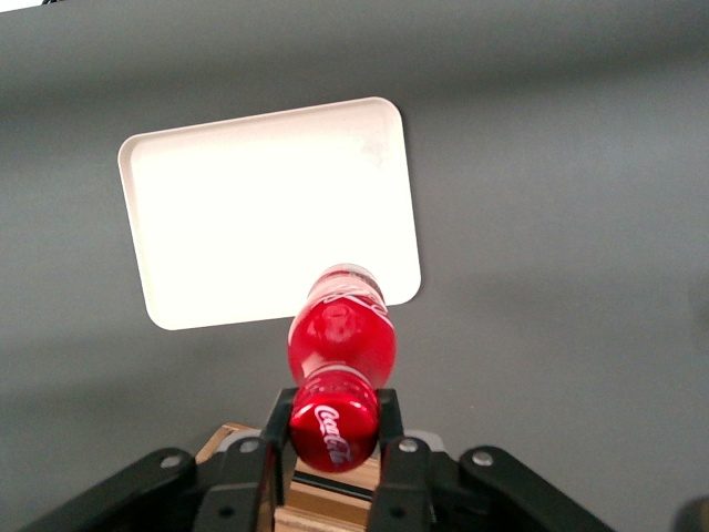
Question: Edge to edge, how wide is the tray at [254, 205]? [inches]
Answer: 10.5

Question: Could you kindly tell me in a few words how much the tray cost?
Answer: Sorry, the photo can't show that.

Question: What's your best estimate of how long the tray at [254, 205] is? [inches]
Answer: 14.9

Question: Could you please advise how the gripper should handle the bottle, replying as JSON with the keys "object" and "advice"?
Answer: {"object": "bottle", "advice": "Hold it firmly but gently so it neither slips nor gets crushed, and keep it steady while moving it."}

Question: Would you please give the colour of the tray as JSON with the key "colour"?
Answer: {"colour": "white"}

